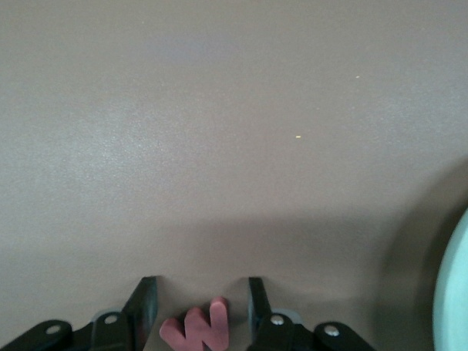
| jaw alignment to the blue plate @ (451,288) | Right by 11 centimeters, up by 2 centimeters |
